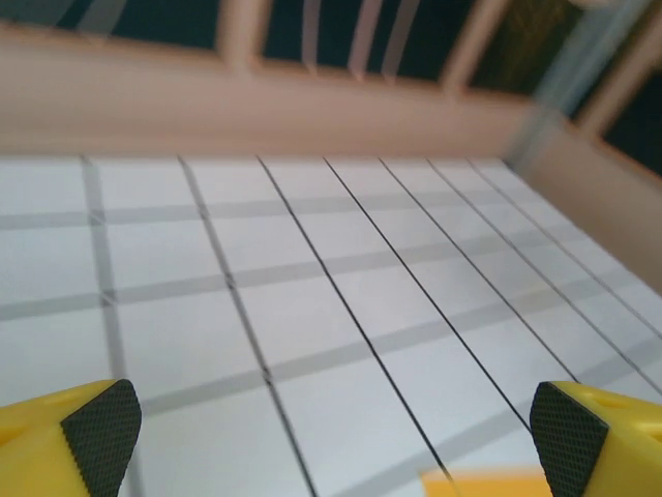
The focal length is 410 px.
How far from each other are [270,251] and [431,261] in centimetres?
19.5

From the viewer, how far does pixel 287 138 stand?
0.576 m

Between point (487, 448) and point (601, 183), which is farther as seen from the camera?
point (601, 183)

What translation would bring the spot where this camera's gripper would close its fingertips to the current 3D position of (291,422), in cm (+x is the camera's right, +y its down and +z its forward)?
(-2.9, 8.9, 19.8)

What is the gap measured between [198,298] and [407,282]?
8.63 inches

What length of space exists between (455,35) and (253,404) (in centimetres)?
56.7

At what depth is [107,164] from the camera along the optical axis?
1.448 ft

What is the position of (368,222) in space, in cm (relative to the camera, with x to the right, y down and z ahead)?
(4.9, -3.6, 50.7)

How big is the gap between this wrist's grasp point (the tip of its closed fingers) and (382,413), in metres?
0.246

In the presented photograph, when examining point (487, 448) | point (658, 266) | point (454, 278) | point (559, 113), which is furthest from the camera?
point (559, 113)

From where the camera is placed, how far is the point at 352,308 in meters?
0.392

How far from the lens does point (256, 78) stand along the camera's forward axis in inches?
19.65

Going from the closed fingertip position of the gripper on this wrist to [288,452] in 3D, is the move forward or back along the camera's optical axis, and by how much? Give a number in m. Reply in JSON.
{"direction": "forward", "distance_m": 0.181}

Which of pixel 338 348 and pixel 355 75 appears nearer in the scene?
pixel 338 348

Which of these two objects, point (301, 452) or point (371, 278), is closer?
point (301, 452)

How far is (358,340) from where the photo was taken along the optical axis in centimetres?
36.5

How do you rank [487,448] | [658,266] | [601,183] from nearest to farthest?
[487,448] → [658,266] → [601,183]

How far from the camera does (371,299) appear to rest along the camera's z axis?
0.409 m

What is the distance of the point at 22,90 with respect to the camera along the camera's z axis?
40.3 centimetres

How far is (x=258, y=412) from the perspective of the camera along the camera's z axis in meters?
0.290

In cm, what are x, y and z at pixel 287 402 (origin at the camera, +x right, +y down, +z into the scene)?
(-3.1, 11.2, 30.2)

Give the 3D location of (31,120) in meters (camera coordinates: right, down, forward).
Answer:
(-0.311, -0.136, 0.422)

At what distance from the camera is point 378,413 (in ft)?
1.041

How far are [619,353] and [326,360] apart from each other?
357mm

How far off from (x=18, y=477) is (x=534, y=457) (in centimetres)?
36.8

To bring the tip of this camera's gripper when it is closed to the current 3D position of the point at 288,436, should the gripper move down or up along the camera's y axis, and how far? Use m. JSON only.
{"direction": "down", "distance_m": 0.095}

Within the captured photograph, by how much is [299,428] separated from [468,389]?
0.160 metres
